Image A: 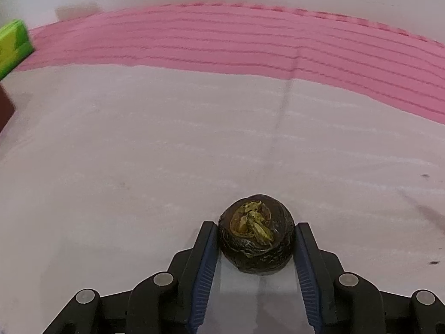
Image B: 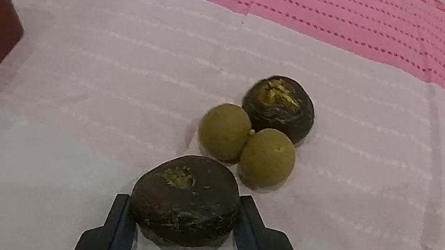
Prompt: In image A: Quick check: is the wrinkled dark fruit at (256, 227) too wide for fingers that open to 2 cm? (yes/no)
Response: yes

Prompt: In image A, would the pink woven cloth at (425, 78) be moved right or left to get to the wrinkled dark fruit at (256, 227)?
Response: left

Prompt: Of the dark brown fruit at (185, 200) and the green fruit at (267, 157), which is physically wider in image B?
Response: the dark brown fruit

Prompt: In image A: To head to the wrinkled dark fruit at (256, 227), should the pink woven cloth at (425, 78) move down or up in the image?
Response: down

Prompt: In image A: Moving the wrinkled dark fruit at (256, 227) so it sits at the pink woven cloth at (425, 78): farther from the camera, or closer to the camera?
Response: farther

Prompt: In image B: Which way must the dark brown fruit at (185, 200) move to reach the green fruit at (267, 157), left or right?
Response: right

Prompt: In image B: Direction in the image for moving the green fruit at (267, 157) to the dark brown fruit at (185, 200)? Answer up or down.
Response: down

